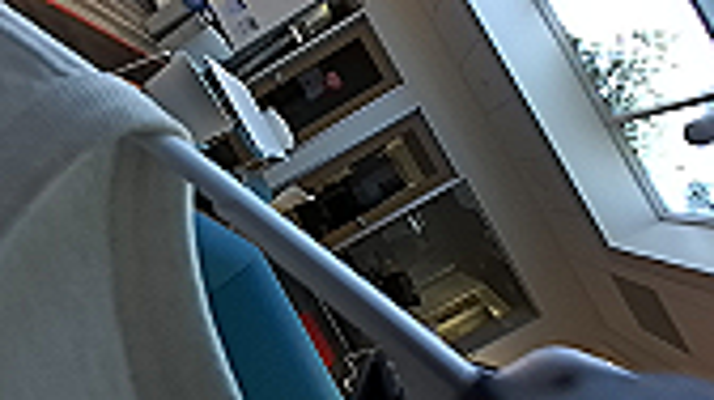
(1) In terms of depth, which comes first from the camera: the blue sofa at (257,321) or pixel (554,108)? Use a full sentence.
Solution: Depth-wise, of the blue sofa at (257,321) and pixel (554,108), the nearer is the blue sofa at (257,321).
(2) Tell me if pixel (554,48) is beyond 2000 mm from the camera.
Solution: Yes.
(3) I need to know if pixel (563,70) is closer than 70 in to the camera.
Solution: No.
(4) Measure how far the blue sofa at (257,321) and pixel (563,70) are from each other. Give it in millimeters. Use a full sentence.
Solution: The distance from the blue sofa at (257,321) to pixel (563,70) is 3459 mm.
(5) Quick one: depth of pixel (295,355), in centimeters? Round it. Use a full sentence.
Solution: The depth of pixel (295,355) is 142 cm.
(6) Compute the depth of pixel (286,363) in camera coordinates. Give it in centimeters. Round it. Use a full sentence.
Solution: Pixel (286,363) sits 141 cm from the camera.
